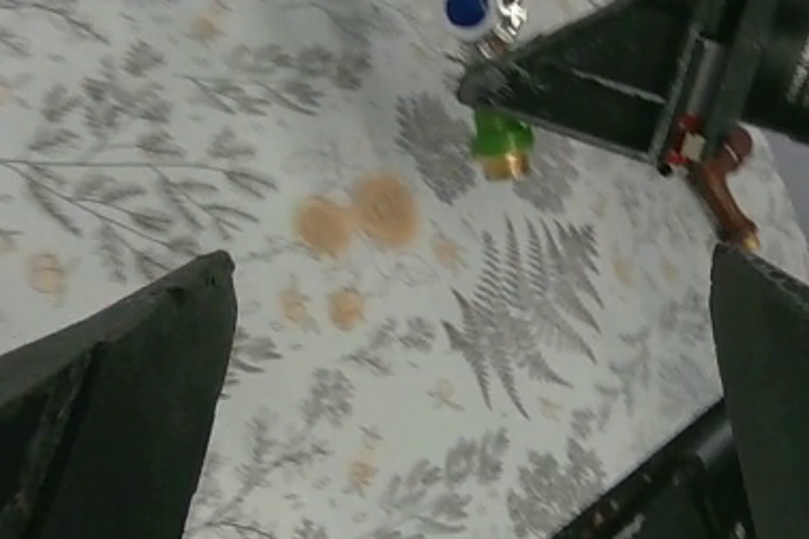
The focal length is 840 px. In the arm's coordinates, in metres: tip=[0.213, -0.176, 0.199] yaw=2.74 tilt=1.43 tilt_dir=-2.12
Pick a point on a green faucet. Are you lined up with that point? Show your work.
Green faucet: pixel (501, 137)
Spot straight below the gripper: (54, 434)
Gap right in the image: about 0.111 m
Gap up in the image: about 0.117 m
Image right, in the arm's axes = (cos(yaw), sin(yaw)) = (cos(2.74), sin(2.74)) = (-0.920, 0.391)
Image up, in the arm's axes = (-sin(yaw), cos(yaw)) = (-0.391, -0.920)
Move = gap right * image right + gap up * image up = 0.111 * (-0.920, 0.391) + 0.117 * (-0.391, -0.920) = (-0.148, -0.064) m
Goal = tip + move = (0.213, -0.176) + (-0.148, -0.064) = (0.065, -0.240) m
Distance to move = sqrt((-0.148)^2 + (-0.064)^2) = 0.161 m
Lined up (within 0.02 m)? 0.161 >= 0.02, so no
